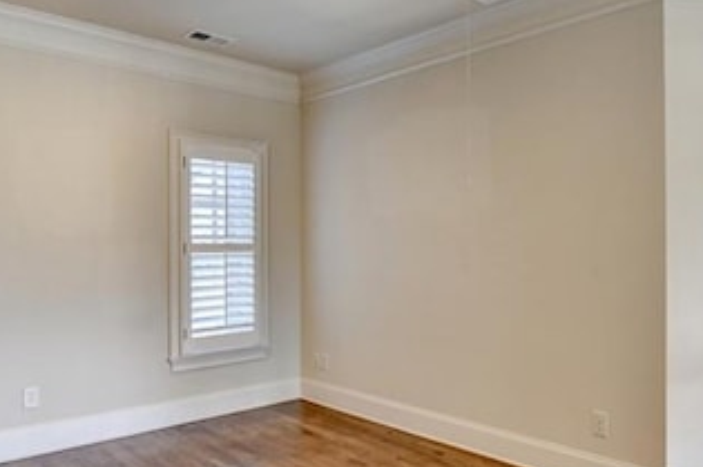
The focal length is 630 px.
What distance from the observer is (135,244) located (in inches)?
183

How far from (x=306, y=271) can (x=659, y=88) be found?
129 inches

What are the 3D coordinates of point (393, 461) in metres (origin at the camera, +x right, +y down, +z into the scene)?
(0.27, 1.38, 3.75)

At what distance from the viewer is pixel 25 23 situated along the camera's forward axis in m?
4.23

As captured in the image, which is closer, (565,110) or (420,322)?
(565,110)

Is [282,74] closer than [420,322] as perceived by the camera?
No

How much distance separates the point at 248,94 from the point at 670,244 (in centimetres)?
350

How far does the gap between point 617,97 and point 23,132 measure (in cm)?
354

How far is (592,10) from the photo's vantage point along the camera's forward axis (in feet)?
10.5

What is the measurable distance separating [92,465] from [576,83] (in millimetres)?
3555

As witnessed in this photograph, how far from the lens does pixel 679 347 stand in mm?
2805

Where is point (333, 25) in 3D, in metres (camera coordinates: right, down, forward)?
(-0.08, -1.32, 4.13)

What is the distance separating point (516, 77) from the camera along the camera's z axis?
361 centimetres

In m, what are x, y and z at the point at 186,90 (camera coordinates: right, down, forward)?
(-1.16, -1.03, 4.89)

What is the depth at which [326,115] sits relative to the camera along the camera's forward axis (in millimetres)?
5177

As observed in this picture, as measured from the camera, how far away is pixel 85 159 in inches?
176

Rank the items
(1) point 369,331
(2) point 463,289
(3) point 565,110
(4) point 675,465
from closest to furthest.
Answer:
(4) point 675,465 < (3) point 565,110 < (2) point 463,289 < (1) point 369,331

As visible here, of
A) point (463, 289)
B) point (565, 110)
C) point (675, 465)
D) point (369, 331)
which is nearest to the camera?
point (675, 465)

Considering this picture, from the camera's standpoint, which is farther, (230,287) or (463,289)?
(230,287)

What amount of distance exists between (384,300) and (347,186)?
38.4 inches

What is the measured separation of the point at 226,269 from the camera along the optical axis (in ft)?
16.4

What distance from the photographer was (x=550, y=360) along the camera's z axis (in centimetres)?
338

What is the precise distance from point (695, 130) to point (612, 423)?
60.6 inches
